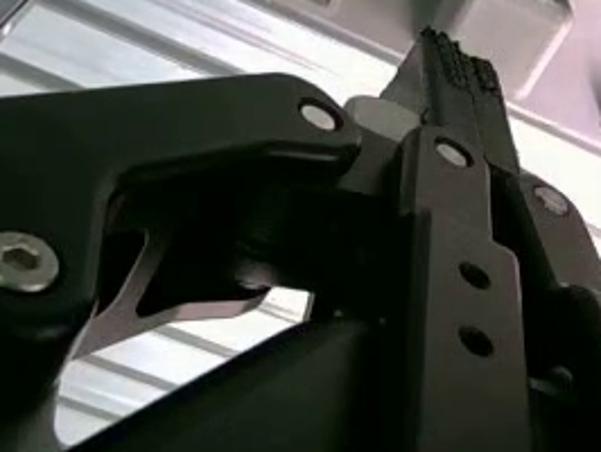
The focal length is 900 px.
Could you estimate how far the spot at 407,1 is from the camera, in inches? It's 14.2in away.
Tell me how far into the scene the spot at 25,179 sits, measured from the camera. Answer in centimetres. That's 8.6cm.
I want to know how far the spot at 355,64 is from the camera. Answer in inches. Roughly 15.3in from the viewpoint.
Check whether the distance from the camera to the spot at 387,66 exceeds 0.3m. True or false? True.
